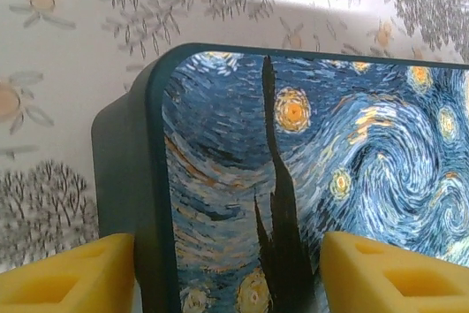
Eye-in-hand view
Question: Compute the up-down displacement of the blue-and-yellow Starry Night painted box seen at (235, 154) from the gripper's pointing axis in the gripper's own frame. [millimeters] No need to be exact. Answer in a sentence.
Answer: Nudge it 30 mm up.

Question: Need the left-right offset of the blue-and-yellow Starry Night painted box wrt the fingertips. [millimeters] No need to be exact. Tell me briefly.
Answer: Maybe 1 mm right.

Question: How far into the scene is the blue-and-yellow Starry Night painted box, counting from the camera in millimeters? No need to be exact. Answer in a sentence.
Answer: It's about 81 mm away.

